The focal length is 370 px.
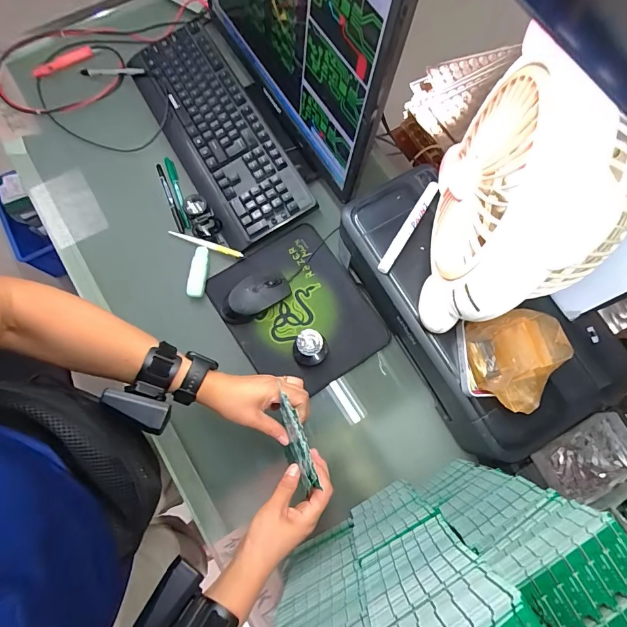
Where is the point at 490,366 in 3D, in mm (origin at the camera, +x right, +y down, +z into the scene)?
(217, 65, 432)

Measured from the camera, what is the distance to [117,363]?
0.40 m

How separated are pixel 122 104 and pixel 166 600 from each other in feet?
2.64

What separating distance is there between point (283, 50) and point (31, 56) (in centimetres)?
56.2

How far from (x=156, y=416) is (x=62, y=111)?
668 millimetres

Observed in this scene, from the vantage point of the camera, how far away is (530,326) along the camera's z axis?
410 millimetres

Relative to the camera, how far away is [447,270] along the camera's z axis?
37.5 cm

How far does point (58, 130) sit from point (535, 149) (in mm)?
792

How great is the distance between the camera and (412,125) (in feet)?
4.04

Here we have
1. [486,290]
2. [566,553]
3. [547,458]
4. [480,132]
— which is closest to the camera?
[566,553]

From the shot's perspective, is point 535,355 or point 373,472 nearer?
point 535,355

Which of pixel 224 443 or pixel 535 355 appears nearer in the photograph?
pixel 535 355

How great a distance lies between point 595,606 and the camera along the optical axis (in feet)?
0.71

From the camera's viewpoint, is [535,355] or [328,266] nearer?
[535,355]

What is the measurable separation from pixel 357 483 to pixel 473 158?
0.56 meters

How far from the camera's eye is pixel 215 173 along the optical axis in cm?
64.6

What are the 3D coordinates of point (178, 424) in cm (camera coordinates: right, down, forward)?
(-22.0, 18.4, 61.1)

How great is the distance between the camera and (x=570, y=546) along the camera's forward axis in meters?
0.23

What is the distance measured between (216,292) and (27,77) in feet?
1.86

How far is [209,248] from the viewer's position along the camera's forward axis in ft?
2.05

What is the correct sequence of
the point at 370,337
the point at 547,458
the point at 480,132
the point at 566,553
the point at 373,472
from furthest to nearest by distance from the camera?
the point at 373,472 > the point at 370,337 > the point at 547,458 > the point at 480,132 > the point at 566,553

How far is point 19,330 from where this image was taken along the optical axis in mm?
357

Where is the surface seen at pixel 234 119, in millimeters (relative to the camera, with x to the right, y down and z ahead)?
(-136, -337, 670)
